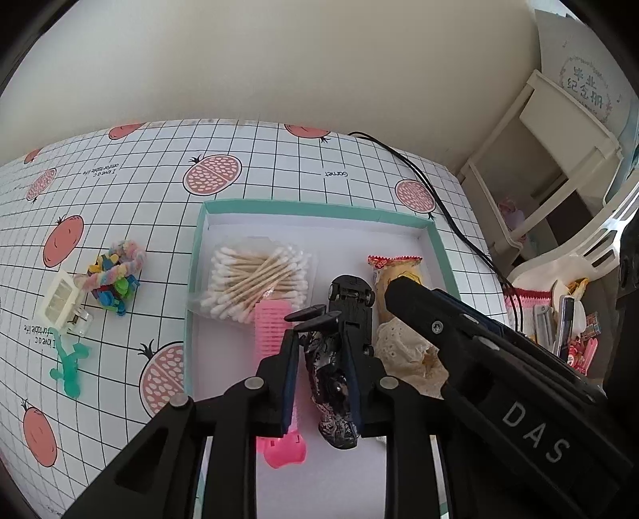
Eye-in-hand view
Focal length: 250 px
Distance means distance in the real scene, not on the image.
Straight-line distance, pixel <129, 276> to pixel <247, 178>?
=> approximately 160 mm
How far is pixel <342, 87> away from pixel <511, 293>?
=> approximately 411 mm
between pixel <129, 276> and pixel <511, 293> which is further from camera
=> pixel <511, 293>
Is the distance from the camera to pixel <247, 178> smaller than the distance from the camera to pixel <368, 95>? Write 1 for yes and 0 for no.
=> 1
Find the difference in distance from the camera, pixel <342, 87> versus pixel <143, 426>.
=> approximately 192 mm
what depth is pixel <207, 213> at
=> approximately 191 mm
